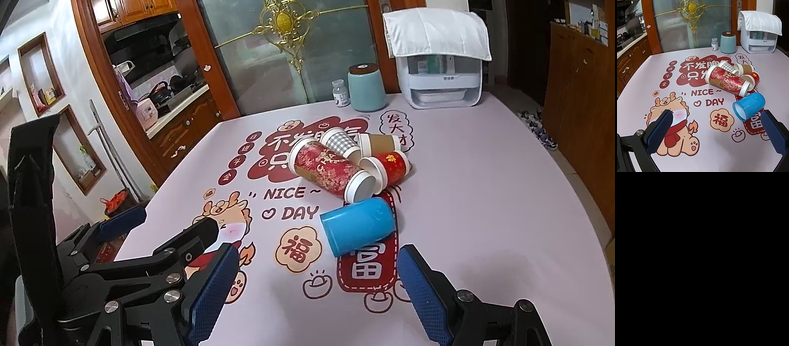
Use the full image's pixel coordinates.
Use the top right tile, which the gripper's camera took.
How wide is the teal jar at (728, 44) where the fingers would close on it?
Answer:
Roughly 10.9 cm.
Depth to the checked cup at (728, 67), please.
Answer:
Roughly 47.0 cm.
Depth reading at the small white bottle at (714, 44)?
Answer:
Roughly 72.1 cm.
